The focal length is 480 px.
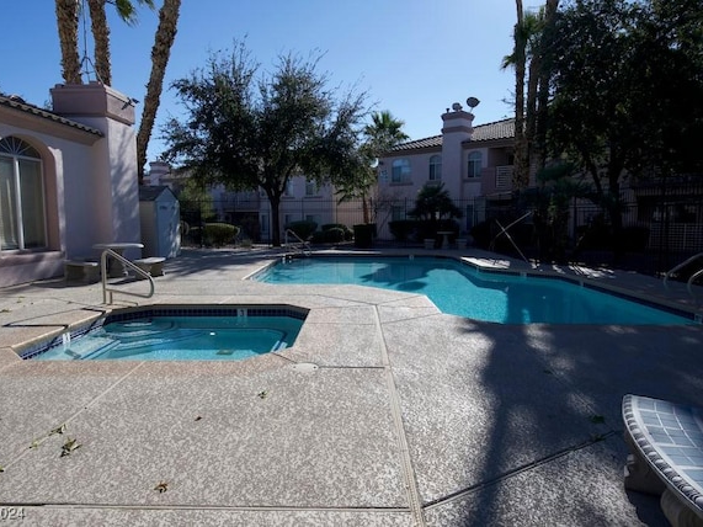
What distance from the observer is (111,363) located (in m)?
4.50

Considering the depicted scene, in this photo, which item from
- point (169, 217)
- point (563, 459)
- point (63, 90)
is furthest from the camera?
point (169, 217)

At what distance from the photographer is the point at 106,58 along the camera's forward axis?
15.1 metres

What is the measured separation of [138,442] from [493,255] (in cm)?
1534

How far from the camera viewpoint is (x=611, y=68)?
16.8 metres

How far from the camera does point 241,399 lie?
361 centimetres

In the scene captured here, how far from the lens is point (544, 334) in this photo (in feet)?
18.7

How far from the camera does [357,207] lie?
108ft

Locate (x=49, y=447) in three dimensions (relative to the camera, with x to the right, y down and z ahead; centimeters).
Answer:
(-179, 109, 284)

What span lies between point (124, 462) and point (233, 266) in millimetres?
10707

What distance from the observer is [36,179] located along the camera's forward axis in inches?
393

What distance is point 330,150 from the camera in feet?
64.7

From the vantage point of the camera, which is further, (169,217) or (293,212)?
(293,212)

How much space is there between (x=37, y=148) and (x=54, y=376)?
7677 mm

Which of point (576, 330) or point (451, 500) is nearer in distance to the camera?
point (451, 500)

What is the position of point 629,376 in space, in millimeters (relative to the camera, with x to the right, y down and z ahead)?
(2436, 986, 4231)

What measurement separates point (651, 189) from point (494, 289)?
10.6 m

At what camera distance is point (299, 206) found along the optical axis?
3326 cm

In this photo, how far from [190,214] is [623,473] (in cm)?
2406

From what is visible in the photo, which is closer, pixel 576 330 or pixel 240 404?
pixel 240 404

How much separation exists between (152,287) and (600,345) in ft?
19.9

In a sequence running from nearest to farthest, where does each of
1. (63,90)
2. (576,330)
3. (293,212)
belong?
(576,330), (63,90), (293,212)

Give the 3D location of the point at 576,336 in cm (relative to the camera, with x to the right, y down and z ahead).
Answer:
(262, 85, 561)
